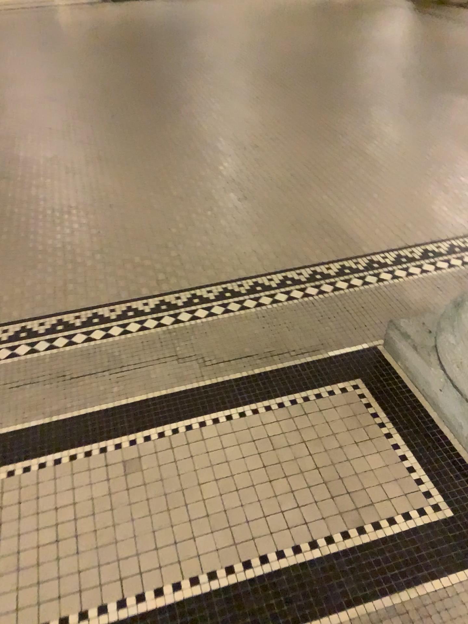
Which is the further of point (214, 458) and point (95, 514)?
point (214, 458)

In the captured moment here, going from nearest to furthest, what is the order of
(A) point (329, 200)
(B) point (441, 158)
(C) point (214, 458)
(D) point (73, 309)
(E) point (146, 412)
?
1. (C) point (214, 458)
2. (E) point (146, 412)
3. (D) point (73, 309)
4. (A) point (329, 200)
5. (B) point (441, 158)

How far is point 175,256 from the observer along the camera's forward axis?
7.20ft

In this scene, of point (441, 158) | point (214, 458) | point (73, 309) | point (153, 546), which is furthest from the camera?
point (441, 158)

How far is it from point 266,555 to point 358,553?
0.70 ft

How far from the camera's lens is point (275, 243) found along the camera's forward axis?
7.36 ft

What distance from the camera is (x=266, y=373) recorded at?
1636 millimetres

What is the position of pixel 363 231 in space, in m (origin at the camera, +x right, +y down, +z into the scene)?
(0.59, -0.33, 2.34)

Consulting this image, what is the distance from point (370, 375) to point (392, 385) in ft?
0.24

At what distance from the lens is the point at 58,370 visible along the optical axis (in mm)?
1681

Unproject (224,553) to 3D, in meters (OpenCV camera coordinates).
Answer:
(-0.02, 0.56, 1.18)

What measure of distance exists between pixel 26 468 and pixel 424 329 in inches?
47.1

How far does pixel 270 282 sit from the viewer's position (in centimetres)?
200

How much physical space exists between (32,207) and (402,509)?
2.22 m

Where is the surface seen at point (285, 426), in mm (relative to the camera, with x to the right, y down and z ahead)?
(147, 342, 1461)

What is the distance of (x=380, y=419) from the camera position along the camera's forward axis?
1464mm

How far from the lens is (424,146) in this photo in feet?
10.3

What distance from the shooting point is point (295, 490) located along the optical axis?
130cm

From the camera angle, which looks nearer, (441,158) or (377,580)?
(377,580)

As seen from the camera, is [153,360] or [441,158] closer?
[153,360]

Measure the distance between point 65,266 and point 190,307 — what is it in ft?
2.10

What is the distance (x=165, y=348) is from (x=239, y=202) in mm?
1081

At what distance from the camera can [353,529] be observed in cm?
121
